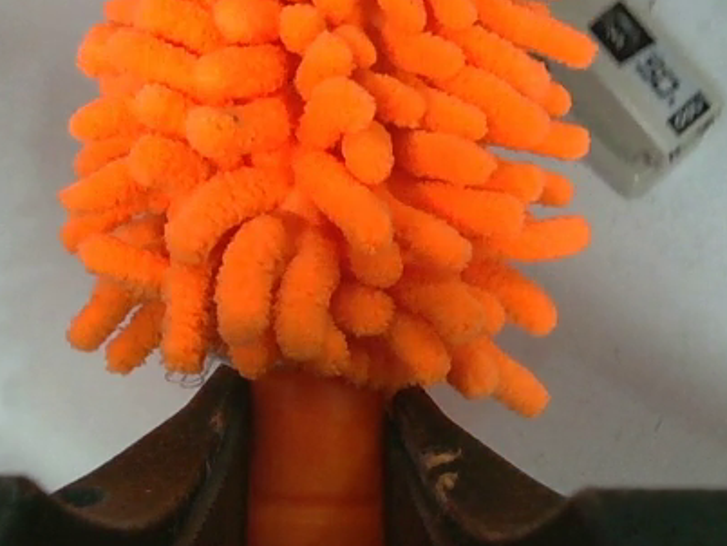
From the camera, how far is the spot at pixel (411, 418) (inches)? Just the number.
4.3

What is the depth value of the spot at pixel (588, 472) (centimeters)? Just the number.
21.7

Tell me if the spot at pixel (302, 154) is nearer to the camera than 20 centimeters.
Yes.

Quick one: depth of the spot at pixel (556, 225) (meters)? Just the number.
0.117

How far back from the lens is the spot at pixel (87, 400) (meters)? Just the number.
0.231

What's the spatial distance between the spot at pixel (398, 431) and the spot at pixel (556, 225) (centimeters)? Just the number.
4.2

